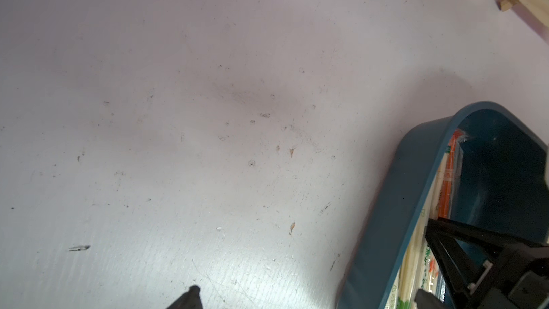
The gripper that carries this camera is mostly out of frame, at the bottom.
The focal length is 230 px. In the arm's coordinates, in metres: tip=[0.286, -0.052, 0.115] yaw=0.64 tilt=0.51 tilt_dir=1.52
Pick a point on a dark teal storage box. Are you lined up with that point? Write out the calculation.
Dark teal storage box: at (505, 201)
Going straight down, the gripper lands at: (264, 232)
Error right in the picture ≈ 0.264 m
Error up in the picture ≈ 0.012 m
Picture right, in the arm's axes = (cos(yaw), sin(yaw)) = (cos(0.64), sin(0.64)) = (0.802, 0.597)
Picture up, in the arm's axes = (-sin(yaw), cos(yaw)) = (-0.597, 0.802)
Move = error right × picture right + error up × picture up = 0.264 × (0.802, 0.597) + 0.012 × (-0.597, 0.802) = (0.205, 0.167) m
New position = tip + move = (0.286, -0.052) + (0.205, 0.167) = (0.491, 0.115) m
Distance to move = √(0.205² + 0.167²) = 0.264 m
Lined up (within 0.02 m)? 0.264 ≥ 0.02, so no
